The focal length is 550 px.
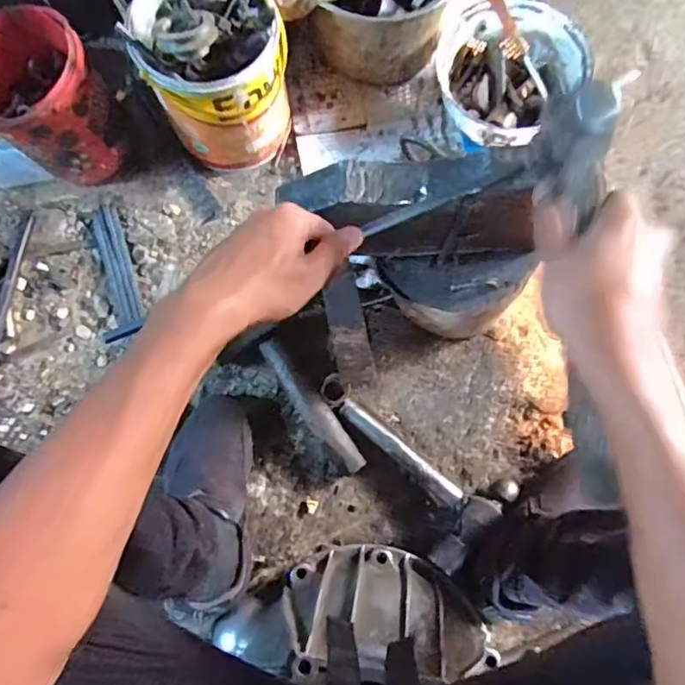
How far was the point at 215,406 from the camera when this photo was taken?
2.389 ft

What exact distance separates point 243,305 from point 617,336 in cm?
21.8

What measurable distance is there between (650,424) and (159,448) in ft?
0.890

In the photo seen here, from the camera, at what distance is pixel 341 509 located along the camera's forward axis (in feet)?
2.330

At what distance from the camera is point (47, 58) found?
75.3 cm

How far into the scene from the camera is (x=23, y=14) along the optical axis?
717 millimetres

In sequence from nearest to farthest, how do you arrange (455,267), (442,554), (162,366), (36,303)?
1. (162,366)
2. (455,267)
3. (442,554)
4. (36,303)

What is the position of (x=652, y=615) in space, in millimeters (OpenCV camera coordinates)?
(161, 142, 278)

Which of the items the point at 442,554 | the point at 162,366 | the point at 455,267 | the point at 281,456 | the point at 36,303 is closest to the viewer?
the point at 162,366

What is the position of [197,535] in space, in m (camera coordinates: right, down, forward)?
(-0.147, 0.197, 0.570)

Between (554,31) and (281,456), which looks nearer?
(281,456)

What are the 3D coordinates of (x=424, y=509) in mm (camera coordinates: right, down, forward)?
(108, 218, 714)

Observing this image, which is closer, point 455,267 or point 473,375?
point 455,267

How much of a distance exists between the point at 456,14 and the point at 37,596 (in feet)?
2.772

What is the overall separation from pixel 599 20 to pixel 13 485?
3.511 ft

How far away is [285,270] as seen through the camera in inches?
14.21

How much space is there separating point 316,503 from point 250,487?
0.088m

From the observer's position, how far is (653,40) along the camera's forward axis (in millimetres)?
900

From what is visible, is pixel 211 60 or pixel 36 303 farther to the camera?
pixel 36 303

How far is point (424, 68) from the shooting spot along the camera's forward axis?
87.3 centimetres

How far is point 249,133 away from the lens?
0.766 metres

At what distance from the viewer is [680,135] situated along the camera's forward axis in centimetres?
84.9

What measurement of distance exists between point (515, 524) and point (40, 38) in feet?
2.789
